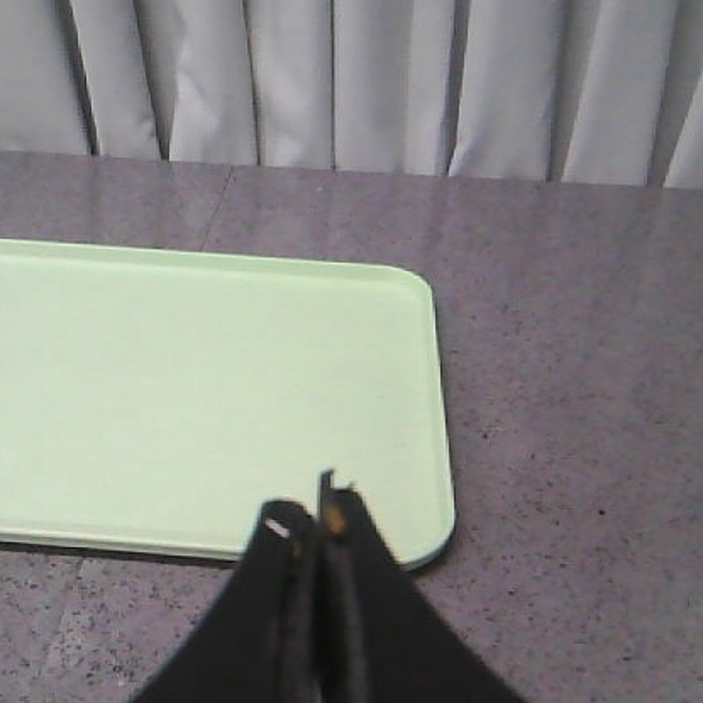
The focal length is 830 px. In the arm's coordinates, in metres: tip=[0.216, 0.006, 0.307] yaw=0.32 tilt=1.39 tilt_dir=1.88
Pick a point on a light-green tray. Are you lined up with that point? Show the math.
Light-green tray: at (7, 390)
Spot straight below the gripper: below the image
Offset right in the image ≈ -0.163 m
Offset up in the image ≈ 0.293 m
Image right, in the arm's axes = (cos(yaw), sin(yaw)) = (cos(0.32), sin(0.32)) = (0.949, 0.315)
Image up, in the arm's axes = (-sin(yaw), cos(yaw)) = (-0.315, 0.949)
Move = offset right × image right + offset up × image up = -0.163 × (0.949, 0.315) + 0.293 × (-0.315, 0.949) = (-0.247, 0.227) m
Target = tip + move = (0.216, 0.006) + (-0.247, 0.227) = (-0.031, 0.233) m
Distance to move = √((-0.247)² + 0.227²) = 0.335 m
Lined up (within 0.02 m)? 0.335 ≥ 0.02, so no
